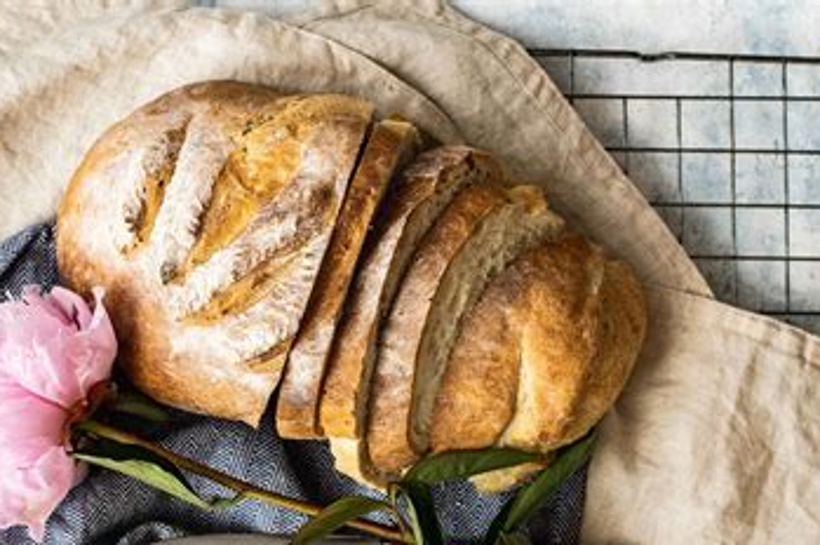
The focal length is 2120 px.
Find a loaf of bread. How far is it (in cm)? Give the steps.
Pixel: (344, 280)
Edge pixels: (66, 191), (626, 374)
Span in pixels = √((626 - 66)² + (374 - 191)²) = 589 px
True span ≈ 24.7 cm
Distance = focal length × true span / span in pixels = 2120 × 24.7 / 589 = 88.9 cm
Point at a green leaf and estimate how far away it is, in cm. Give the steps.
Pixel: (149, 471)
Edge pixels: (88, 447), (233, 503)
Span in pixels = √((233 - 88)² + (503 - 447)²) = 155 px
True span ≈ 6.6 cm
Distance = focal length × true span / span in pixels = 2120 × 6.6 / 155 = 90.3 cm
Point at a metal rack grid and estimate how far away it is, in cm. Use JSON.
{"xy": [698, 160], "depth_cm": 100.9}
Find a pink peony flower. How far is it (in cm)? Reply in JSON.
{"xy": [27, 402], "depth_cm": 87.0}
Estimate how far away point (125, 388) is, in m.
0.94
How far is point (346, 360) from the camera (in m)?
0.88
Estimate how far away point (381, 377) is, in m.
0.89
